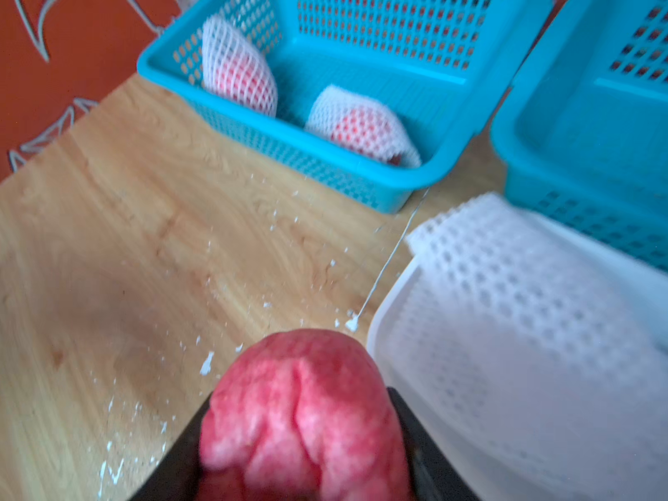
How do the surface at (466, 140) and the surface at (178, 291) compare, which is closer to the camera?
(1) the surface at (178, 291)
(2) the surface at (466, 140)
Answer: 2
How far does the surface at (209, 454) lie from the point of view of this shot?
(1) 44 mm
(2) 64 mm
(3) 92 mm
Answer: 2
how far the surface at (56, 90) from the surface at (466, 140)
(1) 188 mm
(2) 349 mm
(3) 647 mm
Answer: 3
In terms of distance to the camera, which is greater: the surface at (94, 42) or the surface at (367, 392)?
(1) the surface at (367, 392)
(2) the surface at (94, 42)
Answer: 2
